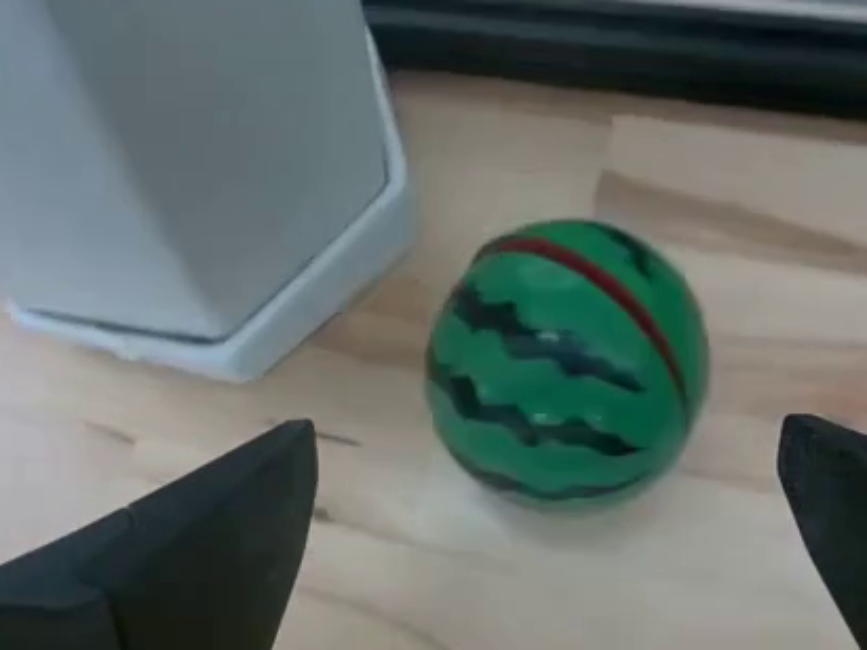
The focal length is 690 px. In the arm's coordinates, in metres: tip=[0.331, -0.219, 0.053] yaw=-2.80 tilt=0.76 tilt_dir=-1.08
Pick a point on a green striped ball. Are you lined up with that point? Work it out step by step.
Green striped ball: at (562, 389)
Spot straight below the gripper: (562, 478)
Error right in the image ≈ 0.001 m
Error up in the image ≈ 0.015 m
Image right, in the arm's axes = (cos(yaw), sin(yaw)) = (cos(-2.80), sin(-2.80)) = (-0.942, -0.335)
Image up, in the arm's axes = (-sin(yaw), cos(yaw)) = (0.335, -0.942)
Move = error right × image right + error up × image up = 0.001 × (-0.942, -0.335) + 0.015 × (0.335, -0.942) = (0.004, -0.014) m
New position = tip + move = (0.331, -0.219) + (0.004, -0.014) = (0.335, -0.233) m
Distance to move = √(0.004² + (-0.014)²) = 0.015 m
Lined up (within 0.02 m)? 0.015 < 0.02, so yes
